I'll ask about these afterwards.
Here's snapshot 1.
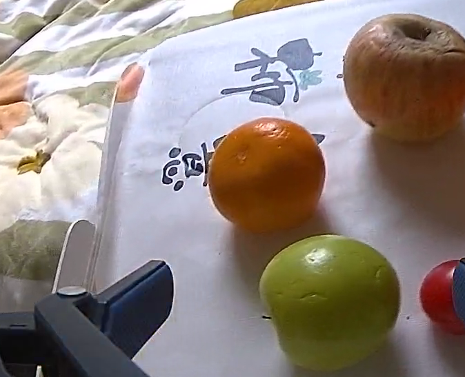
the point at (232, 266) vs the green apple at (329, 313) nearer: The green apple at (329, 313).
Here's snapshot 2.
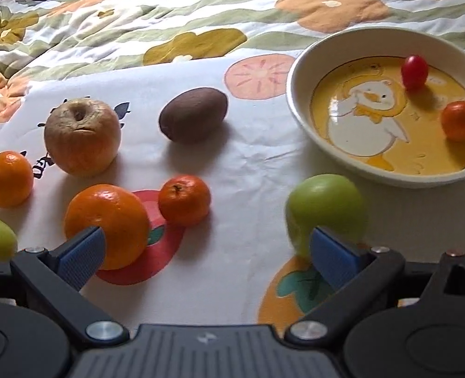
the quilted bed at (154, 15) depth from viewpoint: 38 in.
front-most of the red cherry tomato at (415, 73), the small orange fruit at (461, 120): The small orange fruit.
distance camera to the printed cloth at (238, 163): 11 in.
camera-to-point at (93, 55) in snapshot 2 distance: 35 in.
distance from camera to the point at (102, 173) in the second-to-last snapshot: 12 in.
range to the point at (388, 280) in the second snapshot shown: 3 in.
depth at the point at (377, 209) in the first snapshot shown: 10 in.
